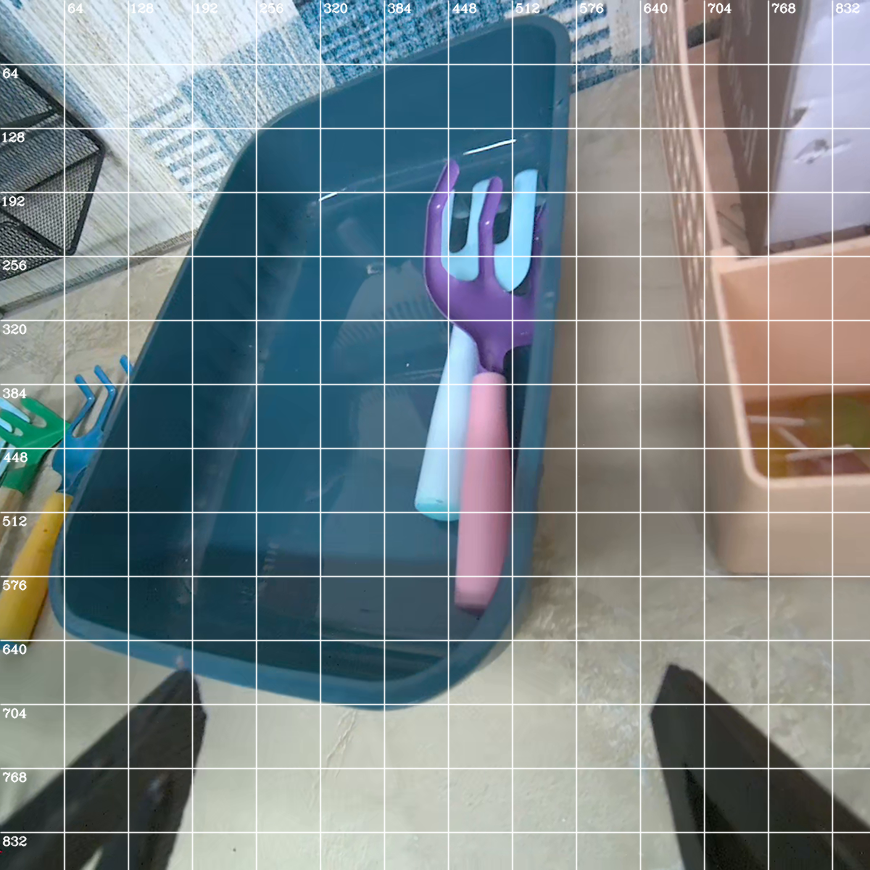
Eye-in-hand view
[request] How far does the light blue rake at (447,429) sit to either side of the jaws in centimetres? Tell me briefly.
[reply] Something like 0.6 cm right.
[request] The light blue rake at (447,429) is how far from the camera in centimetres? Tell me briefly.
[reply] 24.6 cm.
